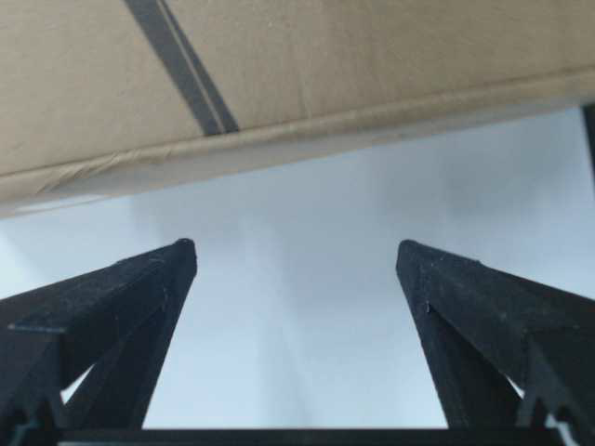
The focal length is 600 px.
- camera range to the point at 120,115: 14.9 centimeters
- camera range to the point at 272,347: 23.7 centimeters
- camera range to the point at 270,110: 15.2 centimeters
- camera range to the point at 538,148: 25.0 centimeters
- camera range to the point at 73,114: 14.8 centimeters
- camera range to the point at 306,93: 15.2 centimeters
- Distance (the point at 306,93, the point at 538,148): 13.9 centimeters
